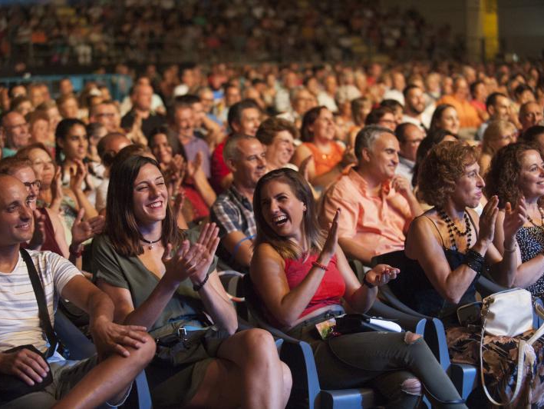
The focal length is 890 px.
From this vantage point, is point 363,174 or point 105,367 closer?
point 105,367

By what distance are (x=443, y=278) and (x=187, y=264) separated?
4.01ft

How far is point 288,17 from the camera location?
1927cm

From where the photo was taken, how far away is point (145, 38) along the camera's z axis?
54.1ft

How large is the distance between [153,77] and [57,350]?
10.2m

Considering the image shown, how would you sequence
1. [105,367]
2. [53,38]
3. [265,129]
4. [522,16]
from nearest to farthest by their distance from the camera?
[105,367] → [265,129] → [522,16] → [53,38]

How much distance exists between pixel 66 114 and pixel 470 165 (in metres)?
4.69

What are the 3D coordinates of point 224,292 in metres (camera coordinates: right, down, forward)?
(-0.17, 0.32, 3.27)

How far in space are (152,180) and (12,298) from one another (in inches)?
25.5

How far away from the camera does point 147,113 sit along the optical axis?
8.29 meters

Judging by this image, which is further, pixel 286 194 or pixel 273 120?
pixel 273 120

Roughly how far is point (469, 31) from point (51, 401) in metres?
12.2

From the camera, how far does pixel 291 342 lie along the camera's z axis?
3.13m

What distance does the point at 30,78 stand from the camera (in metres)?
12.1

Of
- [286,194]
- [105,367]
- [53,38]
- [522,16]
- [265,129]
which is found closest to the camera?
[105,367]

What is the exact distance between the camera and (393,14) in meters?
19.3

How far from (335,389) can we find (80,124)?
3.11m

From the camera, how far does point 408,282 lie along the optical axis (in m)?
3.75

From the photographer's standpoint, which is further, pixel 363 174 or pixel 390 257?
pixel 363 174

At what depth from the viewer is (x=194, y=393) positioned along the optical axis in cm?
308

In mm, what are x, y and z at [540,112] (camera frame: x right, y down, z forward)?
(2129, -727, 7086)

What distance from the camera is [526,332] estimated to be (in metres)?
3.60

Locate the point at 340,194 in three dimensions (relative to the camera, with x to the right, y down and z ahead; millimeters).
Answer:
(353, -50, 4608)
